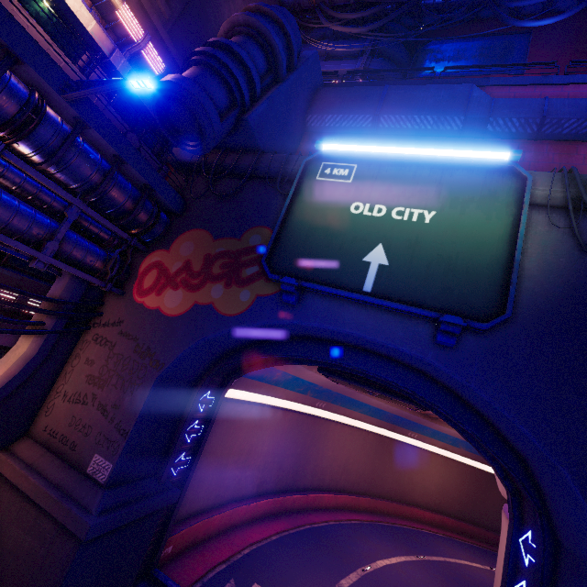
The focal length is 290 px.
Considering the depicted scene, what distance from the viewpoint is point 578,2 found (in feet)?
78.1

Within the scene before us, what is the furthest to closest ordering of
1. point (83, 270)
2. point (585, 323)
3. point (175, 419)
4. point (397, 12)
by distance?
1. point (397, 12)
2. point (175, 419)
3. point (83, 270)
4. point (585, 323)

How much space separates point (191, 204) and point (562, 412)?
14979 mm

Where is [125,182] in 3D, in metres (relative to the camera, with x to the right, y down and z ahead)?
(-6.48, -4.25, 11.30)

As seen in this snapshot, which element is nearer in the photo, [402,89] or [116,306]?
[116,306]

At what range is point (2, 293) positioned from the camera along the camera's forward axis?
1188 centimetres

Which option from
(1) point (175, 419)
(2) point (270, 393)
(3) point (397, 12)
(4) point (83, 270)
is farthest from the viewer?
(3) point (397, 12)

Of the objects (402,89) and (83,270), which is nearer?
(83,270)

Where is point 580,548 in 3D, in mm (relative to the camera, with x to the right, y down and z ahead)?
(7149, 6371, 7320)

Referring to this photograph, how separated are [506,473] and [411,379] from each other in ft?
16.1

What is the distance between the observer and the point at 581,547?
7.23 metres

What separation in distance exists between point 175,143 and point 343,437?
29269mm

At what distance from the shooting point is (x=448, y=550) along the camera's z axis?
2895 cm

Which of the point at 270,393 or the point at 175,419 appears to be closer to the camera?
the point at 175,419

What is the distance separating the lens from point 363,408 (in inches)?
1196

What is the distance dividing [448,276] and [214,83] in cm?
1047

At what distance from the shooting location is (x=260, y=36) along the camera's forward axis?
12.3 m

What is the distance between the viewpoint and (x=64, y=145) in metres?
9.03

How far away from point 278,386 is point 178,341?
36.8 feet

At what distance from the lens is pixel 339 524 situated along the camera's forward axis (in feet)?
84.8

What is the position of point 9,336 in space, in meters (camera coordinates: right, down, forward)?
(-12.46, 1.87, 12.88)

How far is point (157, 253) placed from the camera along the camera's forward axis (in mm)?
13172

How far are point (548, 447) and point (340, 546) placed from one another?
70.4ft
